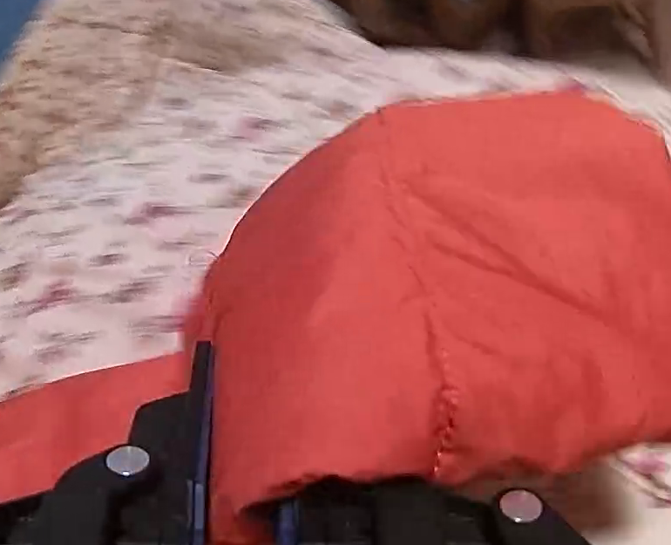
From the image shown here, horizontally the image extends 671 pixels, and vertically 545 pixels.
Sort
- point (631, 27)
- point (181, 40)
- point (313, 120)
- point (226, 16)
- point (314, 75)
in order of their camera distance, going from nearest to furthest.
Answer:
point (313, 120) < point (314, 75) < point (226, 16) < point (181, 40) < point (631, 27)

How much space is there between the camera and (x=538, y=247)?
0.342 feet

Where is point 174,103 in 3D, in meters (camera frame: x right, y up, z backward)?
(-0.212, 0.227, -0.671)

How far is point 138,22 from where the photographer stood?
0.882m

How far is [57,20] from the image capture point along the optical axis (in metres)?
0.848

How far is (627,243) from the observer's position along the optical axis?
109 mm

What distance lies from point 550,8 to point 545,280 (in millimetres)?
1515

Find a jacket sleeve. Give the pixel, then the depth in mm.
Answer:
(477, 289), 98 mm

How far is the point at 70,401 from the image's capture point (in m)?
0.259

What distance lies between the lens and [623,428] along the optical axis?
0.095 metres

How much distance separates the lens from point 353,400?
0.259 feet

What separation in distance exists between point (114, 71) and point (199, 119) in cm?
55.1

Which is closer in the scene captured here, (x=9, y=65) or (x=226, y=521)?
(x=226, y=521)

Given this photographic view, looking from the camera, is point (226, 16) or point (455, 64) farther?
point (226, 16)

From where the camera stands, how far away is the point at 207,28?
809 millimetres

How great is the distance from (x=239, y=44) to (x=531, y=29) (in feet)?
3.252

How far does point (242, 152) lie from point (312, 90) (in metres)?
0.089

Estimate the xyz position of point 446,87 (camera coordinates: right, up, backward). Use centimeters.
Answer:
(9.0, 13.9, -39.2)
